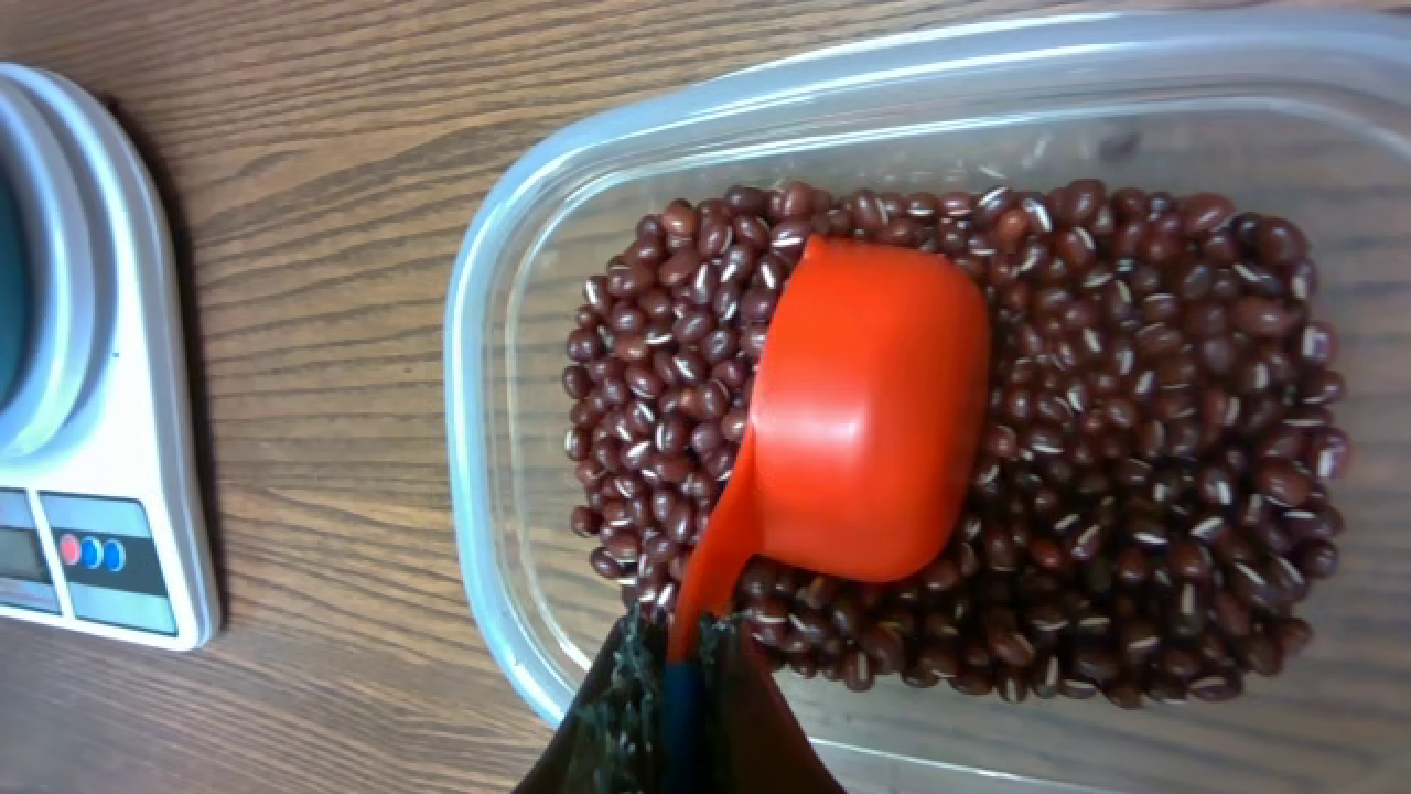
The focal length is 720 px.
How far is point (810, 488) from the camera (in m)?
0.11
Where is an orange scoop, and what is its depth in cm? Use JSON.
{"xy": [845, 492], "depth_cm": 10.9}
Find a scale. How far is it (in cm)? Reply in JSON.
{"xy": [104, 550], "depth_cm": 27.0}
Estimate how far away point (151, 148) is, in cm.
26.7
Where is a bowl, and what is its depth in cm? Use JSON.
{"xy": [1050, 95], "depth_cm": 9.7}
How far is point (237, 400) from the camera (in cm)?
26.2
